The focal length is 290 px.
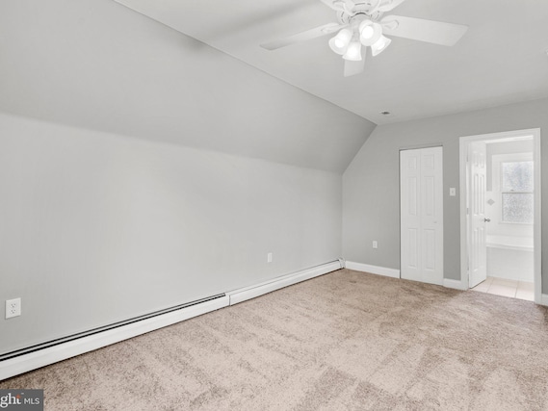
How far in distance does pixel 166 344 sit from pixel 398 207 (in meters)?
3.73

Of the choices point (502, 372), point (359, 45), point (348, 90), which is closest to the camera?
point (359, 45)

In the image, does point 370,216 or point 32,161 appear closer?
point 32,161

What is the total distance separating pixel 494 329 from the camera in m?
2.74

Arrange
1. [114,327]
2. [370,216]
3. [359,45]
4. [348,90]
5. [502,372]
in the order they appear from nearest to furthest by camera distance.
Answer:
[359,45] → [502,372] → [114,327] → [348,90] → [370,216]

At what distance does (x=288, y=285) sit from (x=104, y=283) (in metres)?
2.33

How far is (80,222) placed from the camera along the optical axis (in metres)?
2.41

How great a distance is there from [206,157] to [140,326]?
178 centimetres

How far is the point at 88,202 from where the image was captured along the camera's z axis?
2.44m

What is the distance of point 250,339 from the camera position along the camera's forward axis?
2.58m

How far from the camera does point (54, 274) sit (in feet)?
7.52

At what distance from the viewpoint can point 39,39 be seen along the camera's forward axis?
188 cm

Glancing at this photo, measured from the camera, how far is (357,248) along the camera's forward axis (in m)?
5.04

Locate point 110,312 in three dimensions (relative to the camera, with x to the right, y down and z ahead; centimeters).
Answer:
(-140, 92, 257)

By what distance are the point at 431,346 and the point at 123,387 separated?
2359mm

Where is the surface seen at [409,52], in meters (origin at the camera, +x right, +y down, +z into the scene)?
(1.14, -1.28, 2.41)

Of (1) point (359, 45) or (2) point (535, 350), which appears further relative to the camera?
(2) point (535, 350)

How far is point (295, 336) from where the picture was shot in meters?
2.62

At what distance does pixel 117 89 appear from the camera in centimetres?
233

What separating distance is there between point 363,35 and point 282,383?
85.5 inches

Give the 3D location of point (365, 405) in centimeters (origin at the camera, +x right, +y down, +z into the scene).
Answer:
(55, 121, 174)

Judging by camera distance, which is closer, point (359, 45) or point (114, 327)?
point (359, 45)

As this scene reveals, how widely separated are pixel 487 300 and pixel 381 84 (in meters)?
2.93
